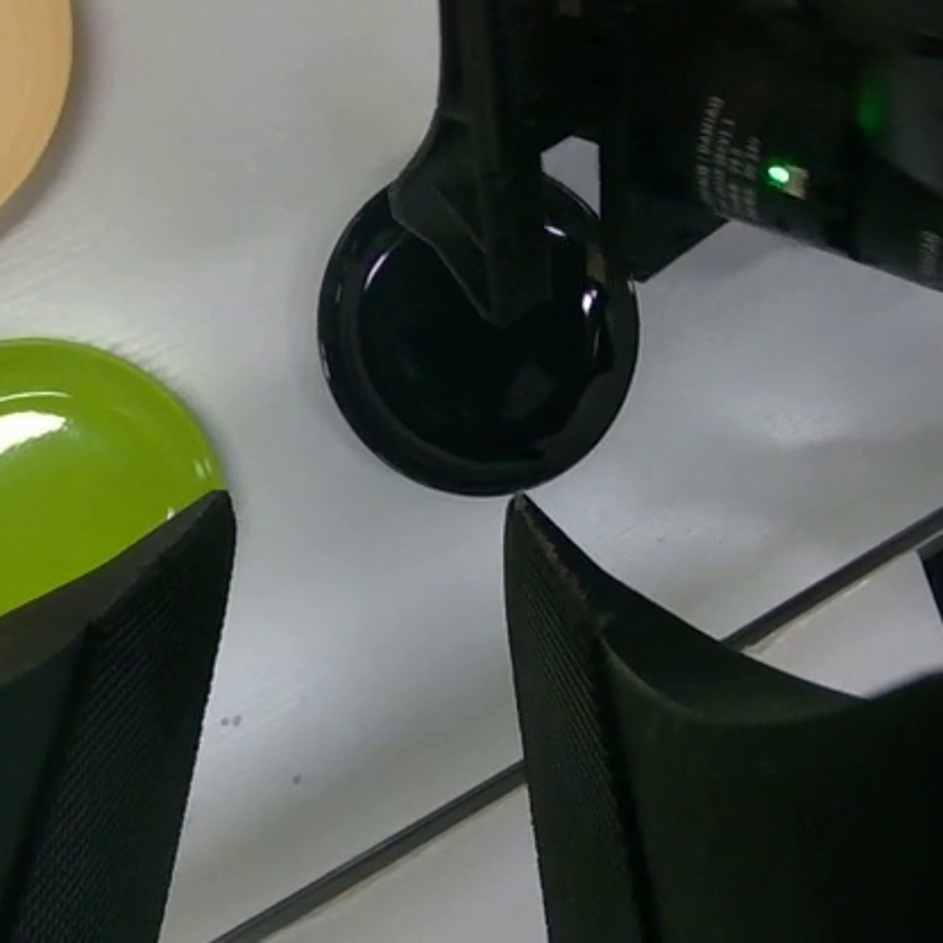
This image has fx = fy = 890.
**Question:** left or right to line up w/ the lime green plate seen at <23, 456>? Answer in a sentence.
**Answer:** Pretty sure it's left.

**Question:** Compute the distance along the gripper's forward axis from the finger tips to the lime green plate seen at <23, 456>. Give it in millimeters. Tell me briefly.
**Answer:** Something like 132 mm.

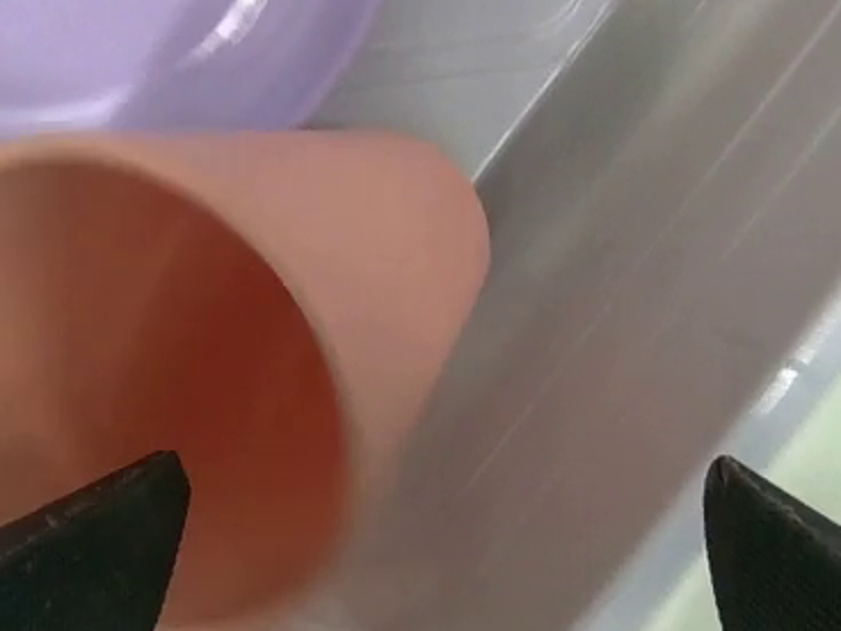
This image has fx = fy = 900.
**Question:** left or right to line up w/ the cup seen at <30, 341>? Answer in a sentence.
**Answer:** Pretty sure it's left.

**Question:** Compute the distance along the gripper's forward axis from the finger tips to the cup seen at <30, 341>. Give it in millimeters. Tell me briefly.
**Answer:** Something like 22 mm.

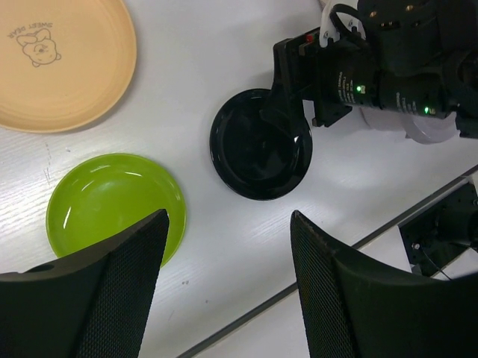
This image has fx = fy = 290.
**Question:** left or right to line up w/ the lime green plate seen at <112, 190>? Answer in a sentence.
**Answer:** Pretty sure it's left.

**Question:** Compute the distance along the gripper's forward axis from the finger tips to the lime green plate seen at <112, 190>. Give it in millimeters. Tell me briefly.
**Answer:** Something like 129 mm.

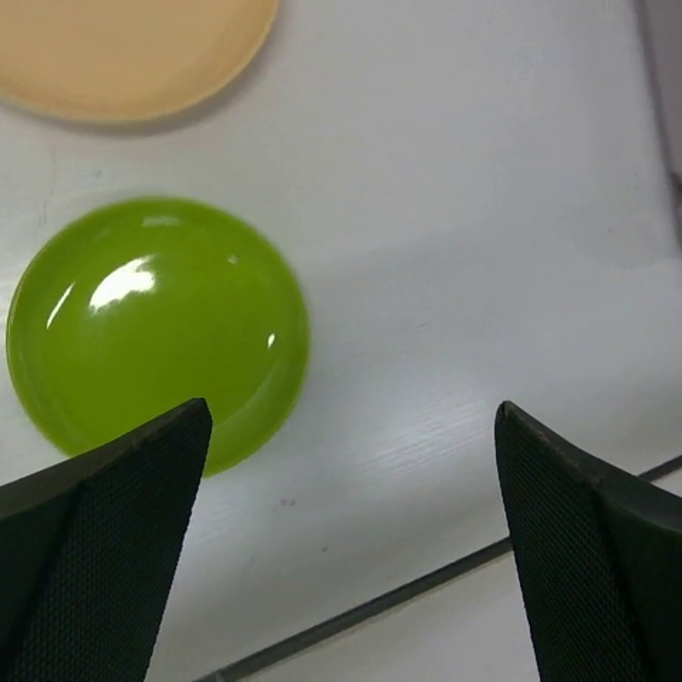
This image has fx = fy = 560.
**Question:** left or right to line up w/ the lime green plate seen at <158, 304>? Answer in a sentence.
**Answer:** Pretty sure it's left.

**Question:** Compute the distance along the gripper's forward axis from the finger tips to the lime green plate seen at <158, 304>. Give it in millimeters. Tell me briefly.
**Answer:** Something like 128 mm.

